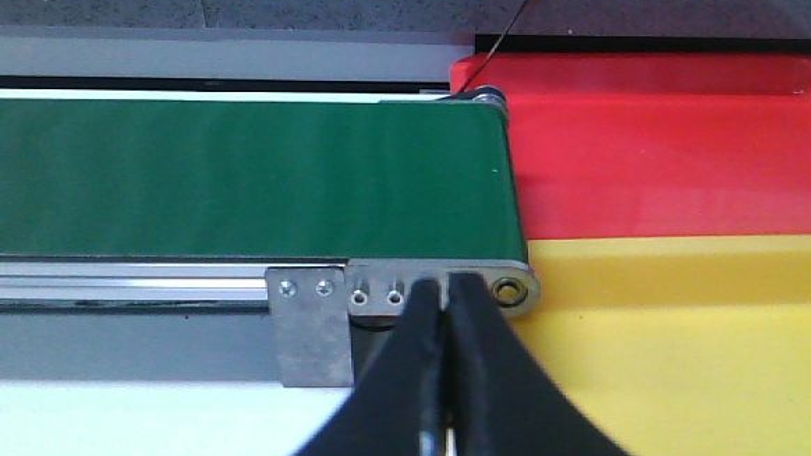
Q1. To line the hand up with the yellow tray seen at (729, 357), how far left or right, and how far up or down? Measure in inches. Count right and down as positive.
A1. [+5.2, +5.6]

Q2. Left or right: which way must the jaws travel to line up with the red tray seen at (633, 144)?
A2. right

Q3. What is the depth value of the red tray seen at (633, 144)? Measure in inches.
A3. 20.5

Q4. In gripper-forward terms, how far away is the yellow tray seen at (729, 357) from the tips? Measure in inches.
A4. 7.0

